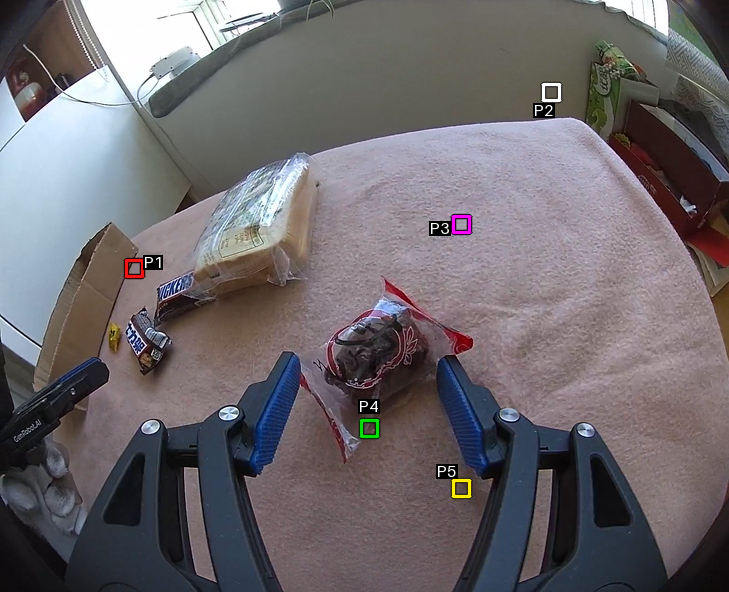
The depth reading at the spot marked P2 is 46.0 centimetres.
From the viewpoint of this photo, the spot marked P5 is 9.0 centimetres away.
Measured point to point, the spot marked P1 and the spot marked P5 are 41.3 centimetres apart.
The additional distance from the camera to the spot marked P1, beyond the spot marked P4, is 16.7 centimetres.
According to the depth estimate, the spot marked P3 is 16.6 centimetres from the camera.
